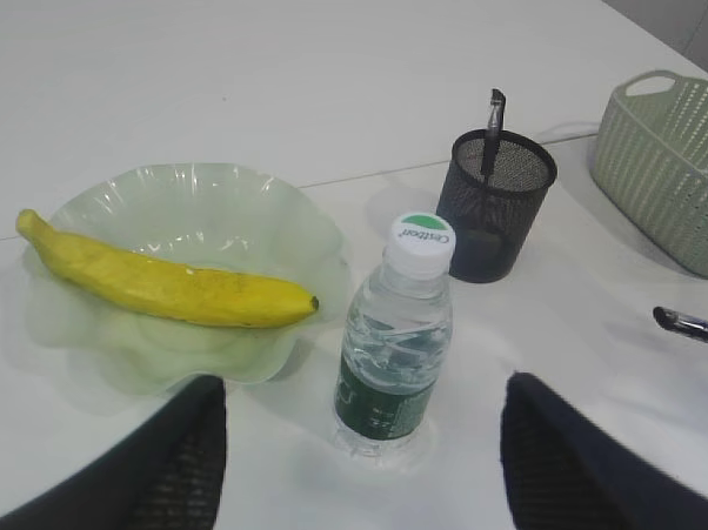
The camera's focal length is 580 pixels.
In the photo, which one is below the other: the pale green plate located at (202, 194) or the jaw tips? The jaw tips
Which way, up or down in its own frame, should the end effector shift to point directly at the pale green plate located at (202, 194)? Down
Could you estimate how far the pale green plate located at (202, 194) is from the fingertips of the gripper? 39.8 cm
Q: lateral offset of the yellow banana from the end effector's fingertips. Left 13.9 cm
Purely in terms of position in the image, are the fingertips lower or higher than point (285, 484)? Higher
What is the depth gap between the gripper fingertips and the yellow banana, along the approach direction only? 28.0 cm
